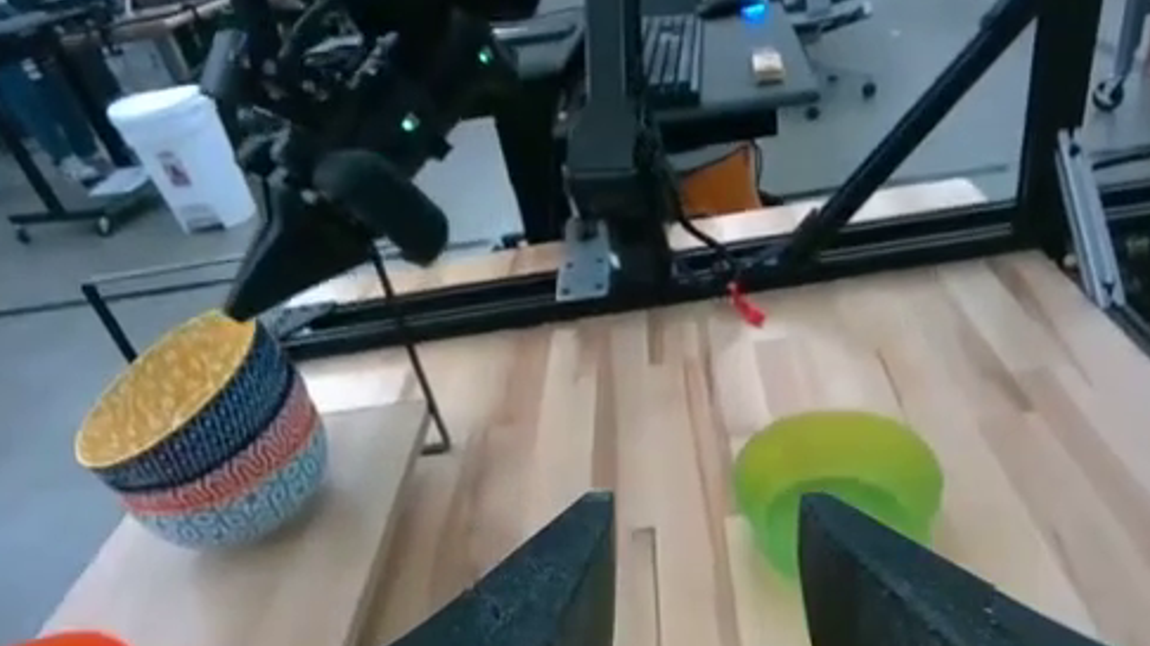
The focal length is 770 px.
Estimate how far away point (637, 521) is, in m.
0.494
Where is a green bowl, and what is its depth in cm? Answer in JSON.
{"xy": [838, 453], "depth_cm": 48.5}
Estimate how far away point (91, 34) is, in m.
3.720
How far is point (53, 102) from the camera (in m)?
3.855
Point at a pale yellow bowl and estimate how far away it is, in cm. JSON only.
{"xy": [171, 382], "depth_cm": 45.6}
